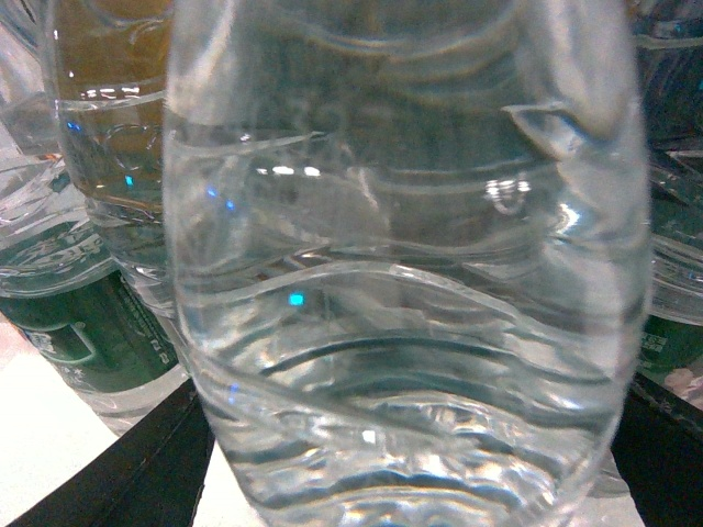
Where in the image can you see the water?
(406, 276)

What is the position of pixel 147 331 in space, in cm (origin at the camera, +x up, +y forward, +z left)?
(-2.2, 16.0, 7.8)

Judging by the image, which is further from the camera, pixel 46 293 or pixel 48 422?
pixel 48 422

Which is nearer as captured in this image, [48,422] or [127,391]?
[127,391]

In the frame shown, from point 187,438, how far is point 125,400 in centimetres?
11.6

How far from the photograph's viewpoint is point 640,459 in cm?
8.2

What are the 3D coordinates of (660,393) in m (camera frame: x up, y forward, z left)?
(-0.023, 0.081, -0.056)

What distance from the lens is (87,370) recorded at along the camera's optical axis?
16.0cm

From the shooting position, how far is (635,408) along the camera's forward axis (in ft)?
0.269

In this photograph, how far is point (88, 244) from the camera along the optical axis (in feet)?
0.432

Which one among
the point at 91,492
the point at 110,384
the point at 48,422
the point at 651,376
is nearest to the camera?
the point at 91,492

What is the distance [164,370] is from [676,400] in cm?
16.6

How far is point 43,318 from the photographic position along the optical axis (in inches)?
5.59

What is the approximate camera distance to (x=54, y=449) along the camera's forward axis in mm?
235

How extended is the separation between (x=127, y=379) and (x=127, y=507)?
117 mm

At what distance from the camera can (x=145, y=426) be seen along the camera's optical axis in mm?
76

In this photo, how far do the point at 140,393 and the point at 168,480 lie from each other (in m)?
0.115

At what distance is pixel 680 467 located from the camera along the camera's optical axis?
0.073 metres
